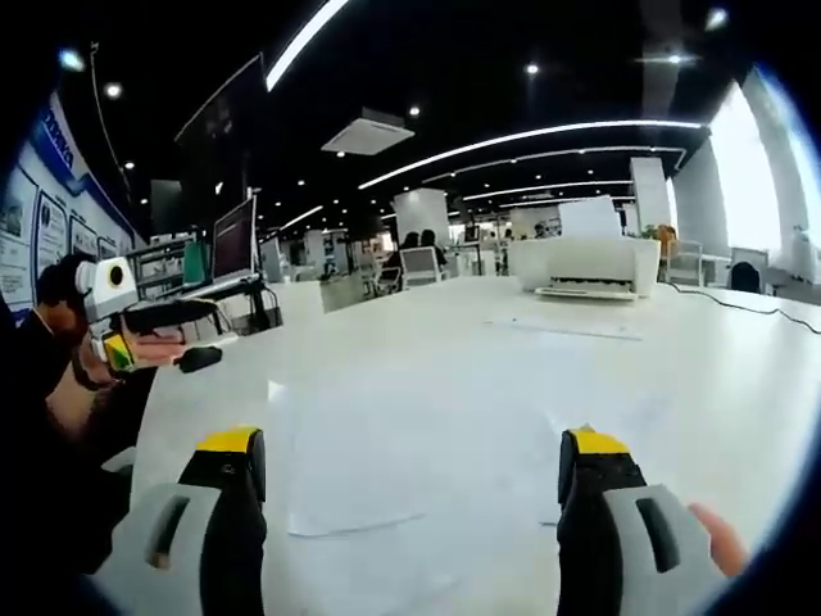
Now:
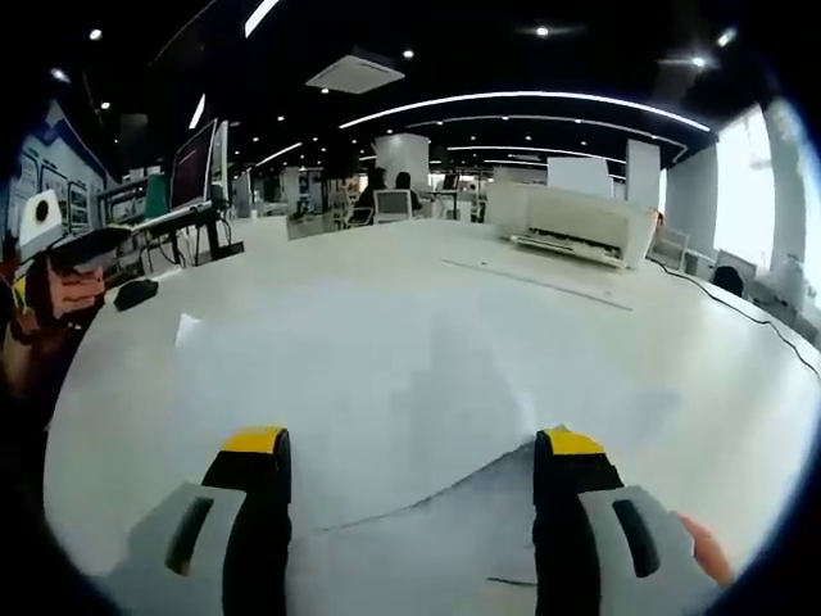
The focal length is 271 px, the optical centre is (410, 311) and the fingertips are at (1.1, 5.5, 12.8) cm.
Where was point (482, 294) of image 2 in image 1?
[516, 348]
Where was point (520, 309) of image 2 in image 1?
[547, 357]
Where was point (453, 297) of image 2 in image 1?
[493, 353]
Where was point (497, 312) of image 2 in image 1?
[529, 362]
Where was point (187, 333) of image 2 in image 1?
[274, 397]
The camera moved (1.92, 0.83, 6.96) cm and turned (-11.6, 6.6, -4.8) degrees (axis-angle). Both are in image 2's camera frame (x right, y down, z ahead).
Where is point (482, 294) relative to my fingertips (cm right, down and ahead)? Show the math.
In image 1: (516, 348)
Lens distortion: small
Corrected for the turn = (516, 348) rotated by (11.6, -6.6, 4.8) degrees = (480, 300)
Disparity in y = 300 - 294 = 6 px, too small to triangulate
Depth ≈ 29.6 cm
Right of the camera ≈ 8.1 cm
Down from the camera ≈ -1.9 cm
From the fingertips = (right, down, depth) - fingertips = (8.1, -1.9, 29.6) - (1.1, 5.5, 12.8) = (7.0, -7.4, 16.8) cm
Between the fingers? no
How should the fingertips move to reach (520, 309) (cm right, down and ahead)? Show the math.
In image 1: (547, 357)
Lens distortion: too large to triangulate
Depth ≈ 25.8 cm
Right of the camera ≈ 11.0 cm
Down from the camera ≈ -0.2 cm
From the fingertips = (right, down, depth) - fingertips = (11.0, -0.2, 25.8) - (1.1, 5.5, 12.8) = (9.9, -5.7, 13.0) cm
Between the fingers? no
